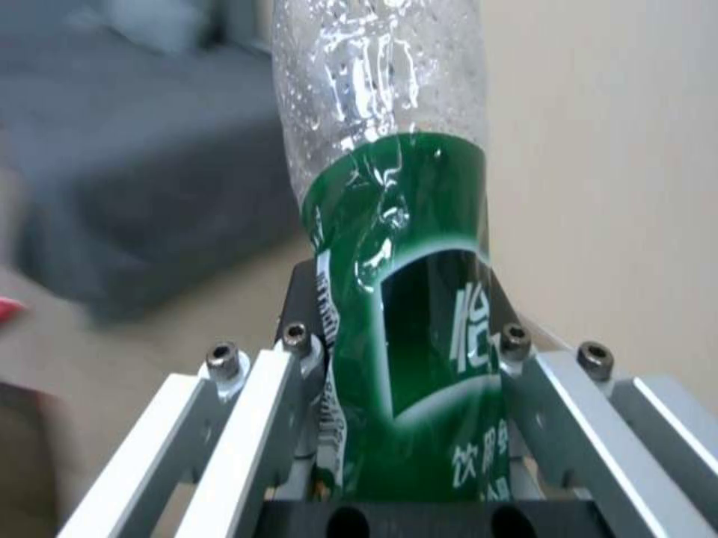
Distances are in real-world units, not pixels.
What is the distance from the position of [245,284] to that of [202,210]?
180 mm

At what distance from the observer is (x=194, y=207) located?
75.5cm

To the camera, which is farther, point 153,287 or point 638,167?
point 153,287

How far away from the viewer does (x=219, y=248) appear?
84.7cm

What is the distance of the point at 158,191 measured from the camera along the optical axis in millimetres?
696

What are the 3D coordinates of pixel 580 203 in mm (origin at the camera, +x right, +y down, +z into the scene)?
(416, -96, 698)

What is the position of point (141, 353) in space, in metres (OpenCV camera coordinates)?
(-0.446, 0.127, 0.747)

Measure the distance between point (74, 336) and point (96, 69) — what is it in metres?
0.536

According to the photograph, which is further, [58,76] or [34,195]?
[58,76]

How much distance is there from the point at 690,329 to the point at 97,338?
1.121 meters

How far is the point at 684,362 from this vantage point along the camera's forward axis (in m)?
0.637

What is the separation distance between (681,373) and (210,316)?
0.914m

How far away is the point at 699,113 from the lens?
1.773 feet

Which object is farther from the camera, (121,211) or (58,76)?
(58,76)

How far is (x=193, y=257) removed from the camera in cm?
80.4

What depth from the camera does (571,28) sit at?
63.2 centimetres

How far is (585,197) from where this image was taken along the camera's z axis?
687 mm

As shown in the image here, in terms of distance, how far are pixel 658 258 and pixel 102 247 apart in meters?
0.966

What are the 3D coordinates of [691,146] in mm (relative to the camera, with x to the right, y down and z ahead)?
(501, -141, 556)

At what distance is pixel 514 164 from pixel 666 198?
26.0cm

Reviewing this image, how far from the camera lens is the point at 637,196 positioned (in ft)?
2.047
